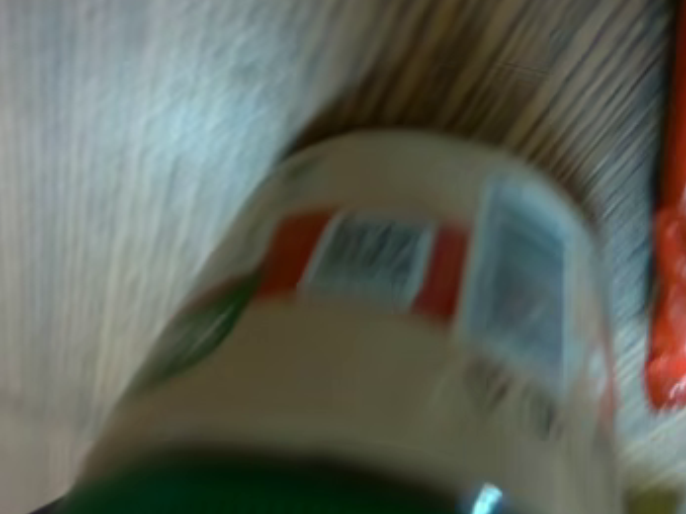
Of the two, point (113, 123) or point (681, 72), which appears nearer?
point (681, 72)

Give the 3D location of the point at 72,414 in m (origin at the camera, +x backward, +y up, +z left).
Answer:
(-0.195, -0.046, 0.078)

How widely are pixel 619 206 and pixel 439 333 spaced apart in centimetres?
5.2

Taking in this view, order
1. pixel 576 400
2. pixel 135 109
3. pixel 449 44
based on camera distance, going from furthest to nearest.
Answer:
pixel 135 109
pixel 449 44
pixel 576 400

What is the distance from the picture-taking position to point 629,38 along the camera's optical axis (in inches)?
3.31

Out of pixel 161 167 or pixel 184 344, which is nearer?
pixel 184 344

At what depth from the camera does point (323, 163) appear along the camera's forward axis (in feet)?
0.298

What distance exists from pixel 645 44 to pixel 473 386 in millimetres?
55

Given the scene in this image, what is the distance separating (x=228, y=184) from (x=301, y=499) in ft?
0.256

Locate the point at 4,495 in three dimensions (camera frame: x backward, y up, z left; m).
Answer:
(-0.251, -0.090, 0.126)

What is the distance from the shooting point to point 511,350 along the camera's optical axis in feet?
0.219

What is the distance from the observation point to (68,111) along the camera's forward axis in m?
0.121

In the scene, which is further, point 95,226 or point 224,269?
point 95,226

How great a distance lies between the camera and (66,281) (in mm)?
153

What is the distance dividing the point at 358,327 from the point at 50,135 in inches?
3.41

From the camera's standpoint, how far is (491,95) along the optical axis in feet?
0.312

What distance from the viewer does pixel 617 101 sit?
0.090m

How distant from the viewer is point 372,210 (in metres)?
0.078

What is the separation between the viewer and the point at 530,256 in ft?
0.260

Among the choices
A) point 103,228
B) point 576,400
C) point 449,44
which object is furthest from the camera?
point 103,228

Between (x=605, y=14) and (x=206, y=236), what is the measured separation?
3.27 inches

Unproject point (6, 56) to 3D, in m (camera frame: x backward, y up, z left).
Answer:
(-0.116, 0.034, 0.056)

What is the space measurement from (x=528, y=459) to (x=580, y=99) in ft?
0.184
